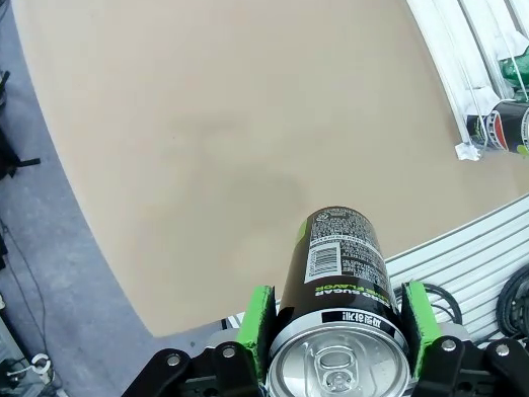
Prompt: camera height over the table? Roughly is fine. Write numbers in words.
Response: Four hundred thirty-eight millimetres.

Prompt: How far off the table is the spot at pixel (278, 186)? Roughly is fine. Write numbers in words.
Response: Zero millimetres.

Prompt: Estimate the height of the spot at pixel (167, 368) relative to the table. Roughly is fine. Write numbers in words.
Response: Three hundred fifty-four millimetres.

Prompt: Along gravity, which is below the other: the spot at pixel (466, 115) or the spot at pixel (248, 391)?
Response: The spot at pixel (466, 115).

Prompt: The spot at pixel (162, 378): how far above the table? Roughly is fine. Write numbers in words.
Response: Three hundred fifty-eight millimetres.

